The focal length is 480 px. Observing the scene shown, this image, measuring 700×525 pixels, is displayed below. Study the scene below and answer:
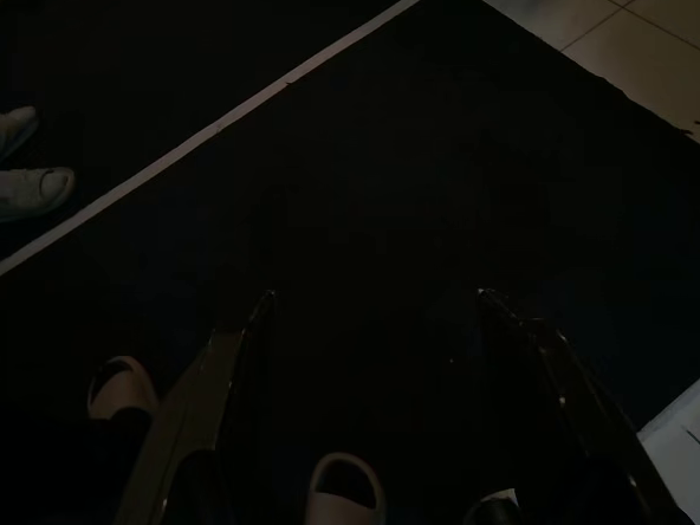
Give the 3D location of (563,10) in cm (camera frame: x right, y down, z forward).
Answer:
(44.7, -52.8, 99.6)

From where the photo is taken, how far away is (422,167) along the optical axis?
2.854 ft

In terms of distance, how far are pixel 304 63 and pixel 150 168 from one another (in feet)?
1.28

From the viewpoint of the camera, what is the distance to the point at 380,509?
61.9 cm

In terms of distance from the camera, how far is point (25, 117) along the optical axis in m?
1.07

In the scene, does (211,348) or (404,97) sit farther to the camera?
(404,97)

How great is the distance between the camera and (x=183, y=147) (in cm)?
98.1

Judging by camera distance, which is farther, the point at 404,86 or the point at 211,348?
the point at 404,86

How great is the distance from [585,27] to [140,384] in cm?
107.2

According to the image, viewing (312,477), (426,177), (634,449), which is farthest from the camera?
(426,177)

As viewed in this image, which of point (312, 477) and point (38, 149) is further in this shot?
point (38, 149)

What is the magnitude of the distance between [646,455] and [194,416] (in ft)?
0.20

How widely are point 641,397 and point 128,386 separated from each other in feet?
2.48

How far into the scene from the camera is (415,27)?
1.03m

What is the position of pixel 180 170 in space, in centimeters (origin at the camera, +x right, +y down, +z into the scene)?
(-33.6, -18.2, 95.4)

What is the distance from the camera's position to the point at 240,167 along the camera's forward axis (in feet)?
3.06

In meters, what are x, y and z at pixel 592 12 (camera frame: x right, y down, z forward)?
(0.502, -0.517, 0.983)

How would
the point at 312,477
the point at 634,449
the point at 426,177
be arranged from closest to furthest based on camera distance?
the point at 634,449, the point at 312,477, the point at 426,177

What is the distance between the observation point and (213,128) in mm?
990

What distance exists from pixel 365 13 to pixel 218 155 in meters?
0.47

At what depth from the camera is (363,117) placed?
36.86 inches

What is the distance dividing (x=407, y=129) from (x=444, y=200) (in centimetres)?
17.1

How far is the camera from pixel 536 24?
0.99 m
